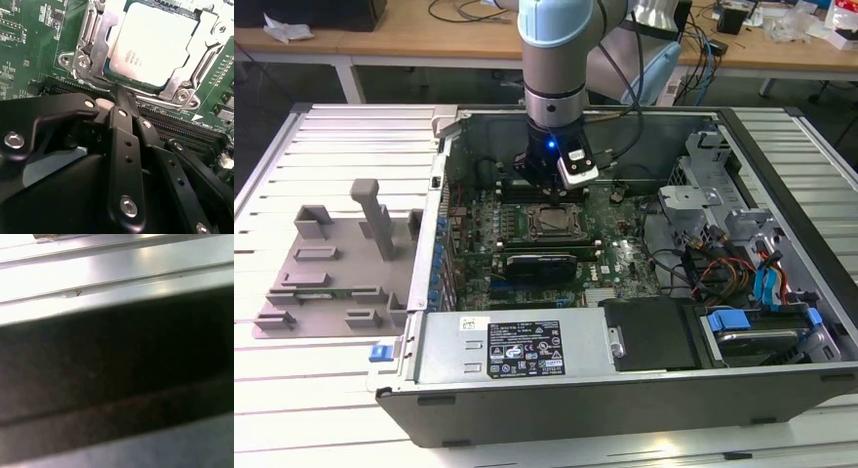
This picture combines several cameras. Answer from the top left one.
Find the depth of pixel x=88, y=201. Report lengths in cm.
6.8 cm.

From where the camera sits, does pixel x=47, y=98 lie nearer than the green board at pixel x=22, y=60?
Yes.

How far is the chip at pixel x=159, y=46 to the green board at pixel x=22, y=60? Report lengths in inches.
3.6 in.

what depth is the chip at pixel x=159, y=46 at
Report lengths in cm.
13.3 cm.

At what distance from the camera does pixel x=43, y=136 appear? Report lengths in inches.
3.6 in.

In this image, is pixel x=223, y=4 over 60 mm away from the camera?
Yes.

